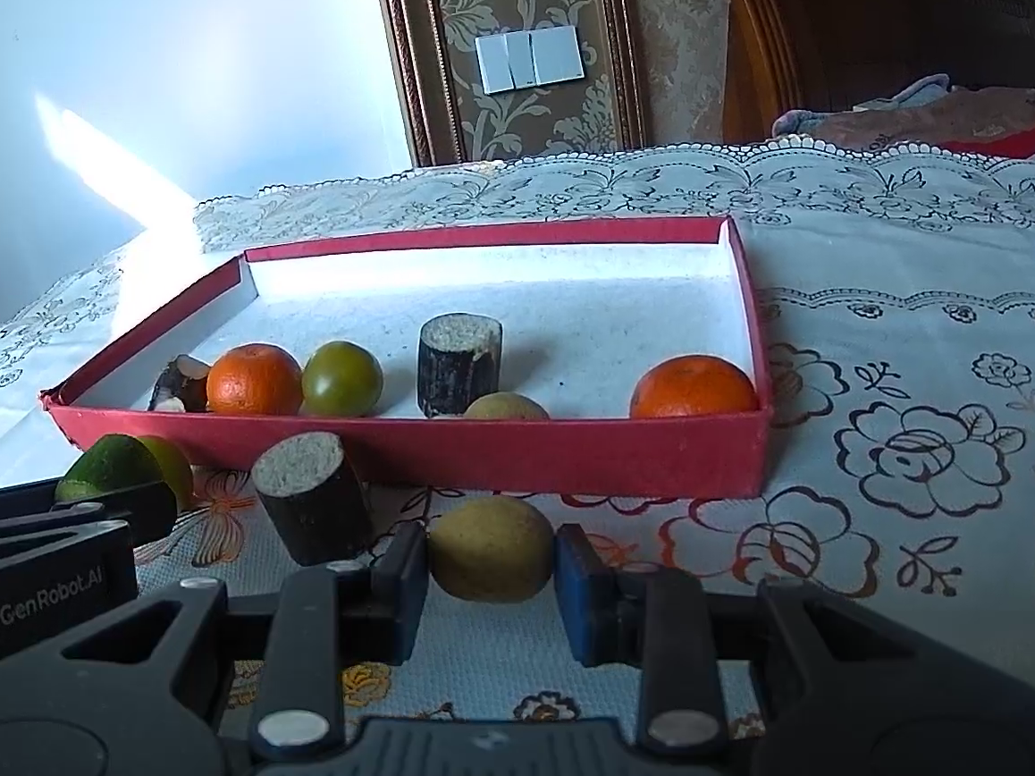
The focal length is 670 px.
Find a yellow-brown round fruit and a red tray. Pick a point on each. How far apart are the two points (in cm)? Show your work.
Yellow-brown round fruit: at (491, 549), depth ≈ 13.4 cm
Red tray: at (615, 299), depth ≈ 34.1 cm
Gap across the image ≈ 10.0 cm
Depth gap = 34.1 - 13.4 = 20.7 cm
Distance = √(gap across the image² + depth gap²) = √(10.0² + 20.7²) = 23.0 cm
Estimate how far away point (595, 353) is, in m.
0.30
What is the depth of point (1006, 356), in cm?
23.5
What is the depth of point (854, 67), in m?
1.12
